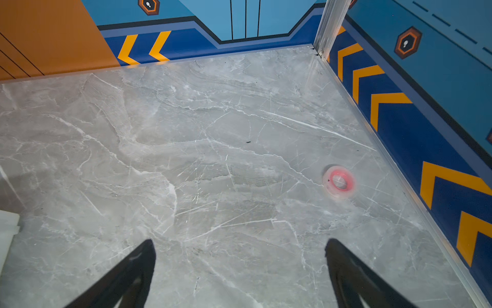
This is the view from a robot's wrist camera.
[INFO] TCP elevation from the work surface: 166 mm
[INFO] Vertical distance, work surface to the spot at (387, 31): 97 mm
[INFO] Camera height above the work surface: 274 mm
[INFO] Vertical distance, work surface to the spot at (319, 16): 51 mm
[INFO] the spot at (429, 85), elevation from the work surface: 80 mm
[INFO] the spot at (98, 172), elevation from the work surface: 0 mm
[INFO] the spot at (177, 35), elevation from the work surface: 42 mm
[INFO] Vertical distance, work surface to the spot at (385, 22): 106 mm
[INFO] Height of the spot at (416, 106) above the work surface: 45 mm
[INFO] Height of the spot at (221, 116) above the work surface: 0 mm
